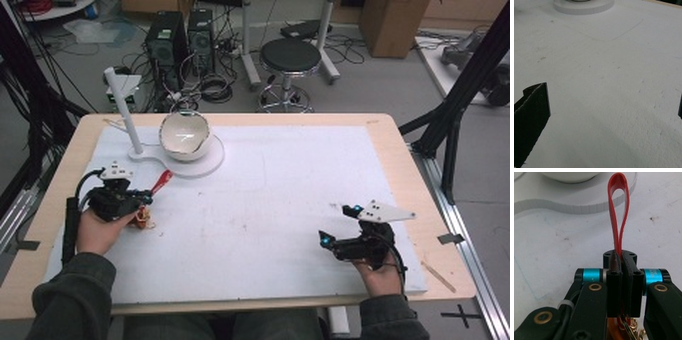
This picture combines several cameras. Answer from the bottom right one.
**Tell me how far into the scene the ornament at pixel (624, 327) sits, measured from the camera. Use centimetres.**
Roughly 8.8 cm

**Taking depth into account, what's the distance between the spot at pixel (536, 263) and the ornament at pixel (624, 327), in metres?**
Roughly 0.120 m

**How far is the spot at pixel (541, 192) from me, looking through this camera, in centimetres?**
Roughly 20.6 cm

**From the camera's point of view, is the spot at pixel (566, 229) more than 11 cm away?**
Yes

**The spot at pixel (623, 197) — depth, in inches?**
Roughly 8.3 in

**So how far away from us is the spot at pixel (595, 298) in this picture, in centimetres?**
Roughly 6.4 cm

